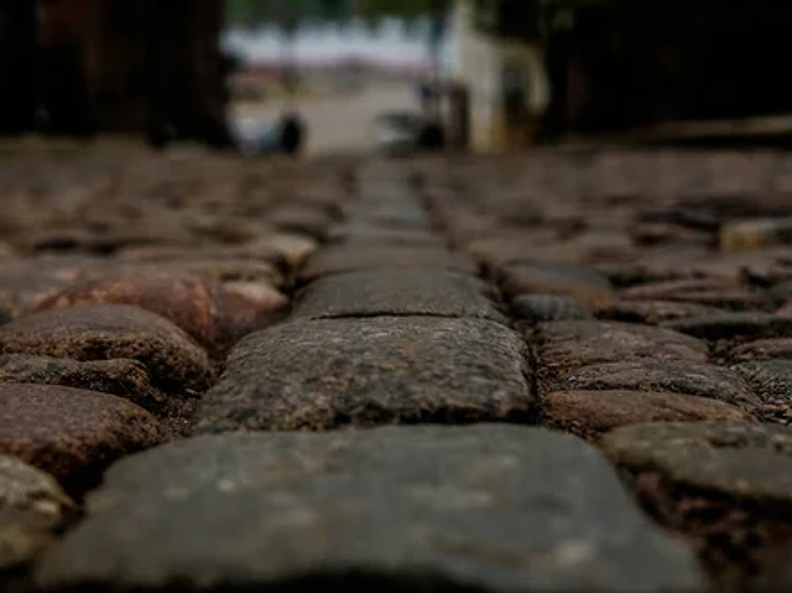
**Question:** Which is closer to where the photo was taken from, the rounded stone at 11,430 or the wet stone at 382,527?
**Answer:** The nearer one is the wet stone.

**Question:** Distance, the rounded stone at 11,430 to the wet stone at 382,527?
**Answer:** I get 20.2 centimetres.

